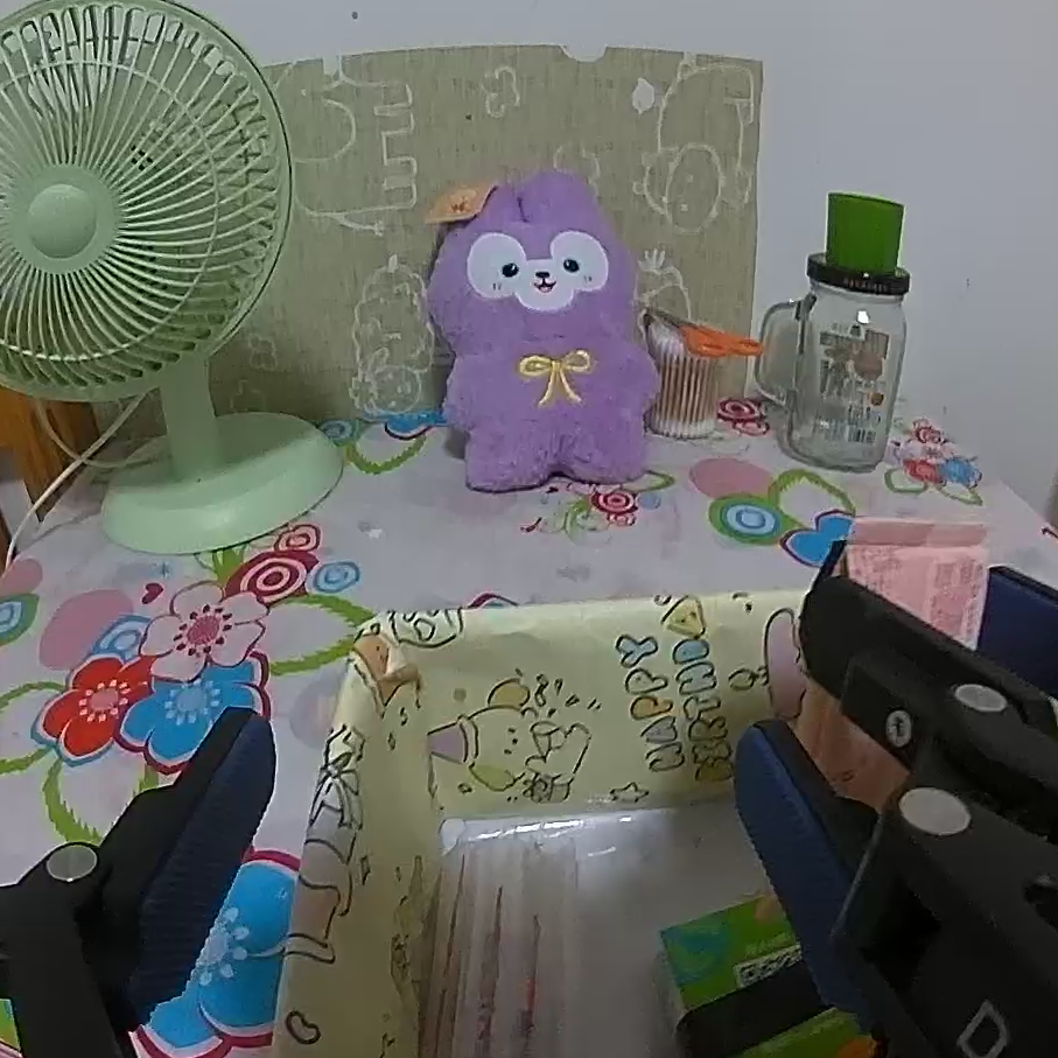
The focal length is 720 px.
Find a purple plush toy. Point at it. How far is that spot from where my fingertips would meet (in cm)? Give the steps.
Where the fingertips would meet: at (498, 715), depth ≈ 13.1 cm
Purple plush toy: at (546, 344), depth ≈ 42.0 cm
Forward = object depth − fingertip depth = 42.0 − 13.1 = 28.9 cm
Right of the fingertips ≈ 2.8 cm
Down from the fingertips ≈ -14.5 cm
Straight-line distance = √(forward² + right² + down²) = √(28.9² + 2.8² + (-14.5)²) = 32.5 cm
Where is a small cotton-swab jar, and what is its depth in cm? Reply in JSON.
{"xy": [686, 390], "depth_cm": 48.5}
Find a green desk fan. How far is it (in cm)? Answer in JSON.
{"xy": [106, 261], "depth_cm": 27.7}
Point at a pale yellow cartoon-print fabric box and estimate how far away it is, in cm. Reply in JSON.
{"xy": [363, 738], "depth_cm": 16.2}
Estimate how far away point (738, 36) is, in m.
0.422
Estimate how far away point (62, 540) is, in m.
0.419
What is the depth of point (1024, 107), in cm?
43.6
